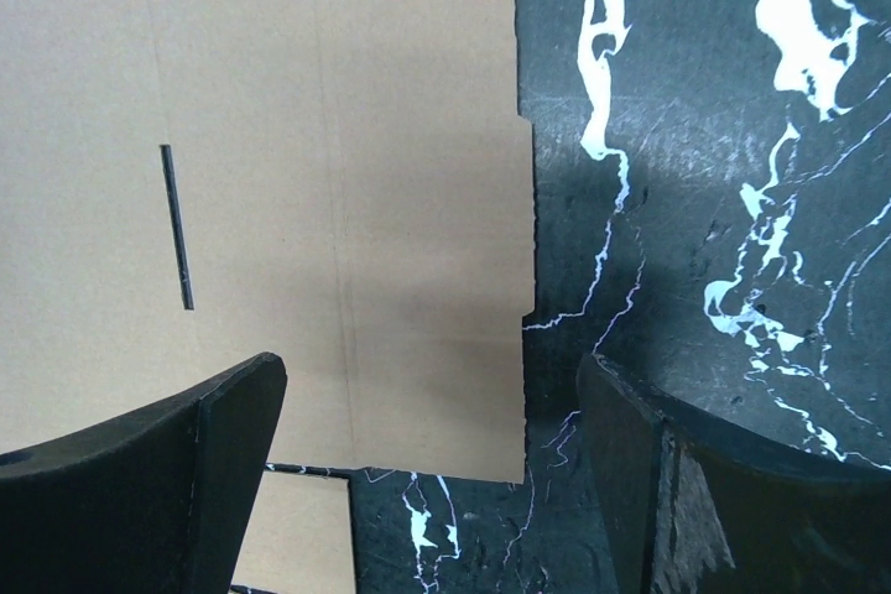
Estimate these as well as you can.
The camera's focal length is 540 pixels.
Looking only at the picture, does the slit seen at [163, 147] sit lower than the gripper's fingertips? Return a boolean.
False
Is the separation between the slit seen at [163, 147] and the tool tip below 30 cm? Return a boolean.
True
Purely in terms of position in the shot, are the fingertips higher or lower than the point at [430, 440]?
Higher
